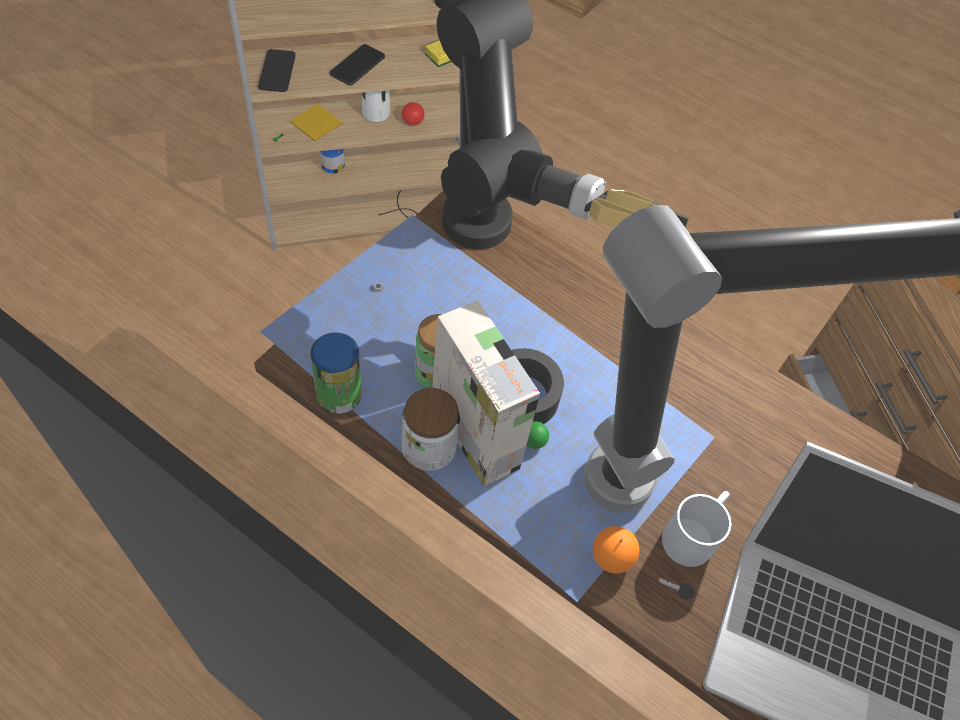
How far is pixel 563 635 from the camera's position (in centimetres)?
208.1

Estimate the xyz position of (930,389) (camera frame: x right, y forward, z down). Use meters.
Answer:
(0.918, 1.816, 0.060)

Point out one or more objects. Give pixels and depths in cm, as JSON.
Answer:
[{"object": "ball", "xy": [538, 436], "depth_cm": 127.2}, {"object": "jar", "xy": [430, 429], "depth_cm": 118.2}]

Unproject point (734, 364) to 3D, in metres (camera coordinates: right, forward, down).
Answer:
(0.403, 1.413, 0.007)

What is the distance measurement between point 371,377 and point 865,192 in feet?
7.354

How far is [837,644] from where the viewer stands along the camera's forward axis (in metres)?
1.168

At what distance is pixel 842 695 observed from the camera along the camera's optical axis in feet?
3.718

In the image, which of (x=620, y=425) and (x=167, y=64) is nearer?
(x=620, y=425)

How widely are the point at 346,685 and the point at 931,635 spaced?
78.9cm

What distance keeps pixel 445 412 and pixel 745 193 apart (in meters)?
2.038

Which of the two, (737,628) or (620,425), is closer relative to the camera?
(620,425)

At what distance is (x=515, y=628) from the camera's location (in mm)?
2080

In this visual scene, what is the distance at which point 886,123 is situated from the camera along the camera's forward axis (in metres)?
3.156

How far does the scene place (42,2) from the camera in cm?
314.5

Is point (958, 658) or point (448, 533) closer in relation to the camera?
point (958, 658)

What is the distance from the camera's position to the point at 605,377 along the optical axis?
1380mm

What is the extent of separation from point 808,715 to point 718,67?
2655 millimetres

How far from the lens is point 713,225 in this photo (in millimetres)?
2824
